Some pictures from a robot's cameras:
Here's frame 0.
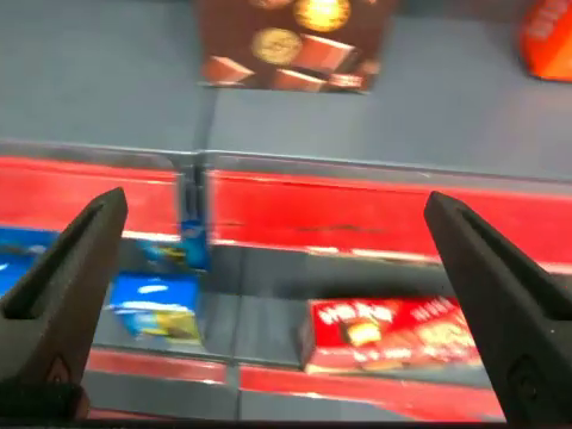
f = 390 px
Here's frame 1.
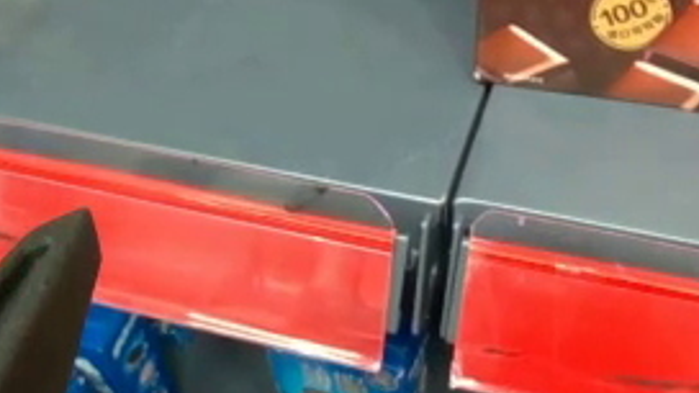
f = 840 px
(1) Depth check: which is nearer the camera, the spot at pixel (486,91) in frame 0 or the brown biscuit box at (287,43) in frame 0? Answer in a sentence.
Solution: Pretty sure it's the brown biscuit box at (287,43) in frame 0.
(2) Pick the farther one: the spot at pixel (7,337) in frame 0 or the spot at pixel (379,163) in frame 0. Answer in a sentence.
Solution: The spot at pixel (379,163) in frame 0 is more distant.
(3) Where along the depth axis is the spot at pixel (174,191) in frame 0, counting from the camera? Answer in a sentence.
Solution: The spot at pixel (174,191) in frame 0 sits about 0.196 meters away.
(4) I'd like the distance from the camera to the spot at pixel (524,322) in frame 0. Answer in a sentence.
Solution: It's about 0.082 meters away.
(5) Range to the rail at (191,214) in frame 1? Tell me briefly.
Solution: About 0.237 meters from the camera.
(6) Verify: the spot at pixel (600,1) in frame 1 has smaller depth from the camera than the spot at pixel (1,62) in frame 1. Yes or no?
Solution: Yes.
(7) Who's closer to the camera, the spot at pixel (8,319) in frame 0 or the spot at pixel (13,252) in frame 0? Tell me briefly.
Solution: The spot at pixel (8,319) in frame 0.
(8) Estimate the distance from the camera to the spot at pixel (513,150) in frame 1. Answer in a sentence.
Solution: The depth is 0.229 meters.
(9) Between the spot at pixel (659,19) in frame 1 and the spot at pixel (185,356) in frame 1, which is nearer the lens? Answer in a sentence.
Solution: It's the spot at pixel (659,19) in frame 1.
